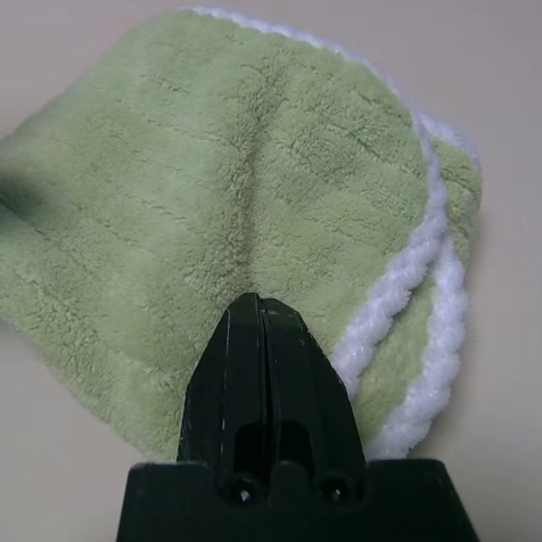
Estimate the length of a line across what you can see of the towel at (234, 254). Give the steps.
Real size ≈ 13.6 cm
Opposite edges: (83, 405), (399, 92)
Size in pixels = √((399 - 83)² + (405 - 92)²) = 445 px
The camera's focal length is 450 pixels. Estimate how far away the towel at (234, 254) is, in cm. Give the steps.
Distance from the camera = focal length · real size / size in pixels = 450 · 13.6 / 445 = 13.8 cm
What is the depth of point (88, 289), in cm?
12.9
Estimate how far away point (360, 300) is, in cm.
12.3
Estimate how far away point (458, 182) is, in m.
0.14
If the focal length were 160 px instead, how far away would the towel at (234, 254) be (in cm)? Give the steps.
Distance from the camera = focal length · real size / size in pixels = 160 · 13.6 / 445 = 4.9 cm
